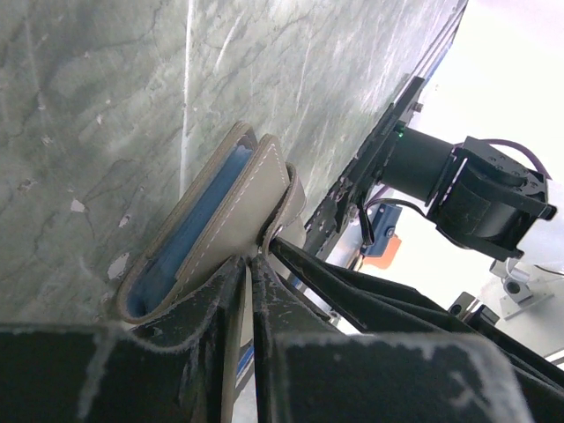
Input: the depth at the point at x=189, y=287 (centimeters)? Just the number.
Output: 12.3
Input: Quick one: depth of the point at x=403, y=50 (centimeters)? Just the number.
Output: 32.1
Input: Estimate depth: the point at x=440, y=148. (in centimeters) Just the number.
Output: 37.1
